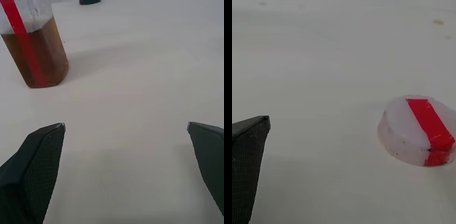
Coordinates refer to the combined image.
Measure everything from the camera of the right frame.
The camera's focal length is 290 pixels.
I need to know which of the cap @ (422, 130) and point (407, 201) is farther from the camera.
cap @ (422, 130)
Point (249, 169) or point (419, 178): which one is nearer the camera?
point (249, 169)
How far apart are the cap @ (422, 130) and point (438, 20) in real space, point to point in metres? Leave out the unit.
0.182
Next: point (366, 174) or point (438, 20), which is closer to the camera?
point (366, 174)
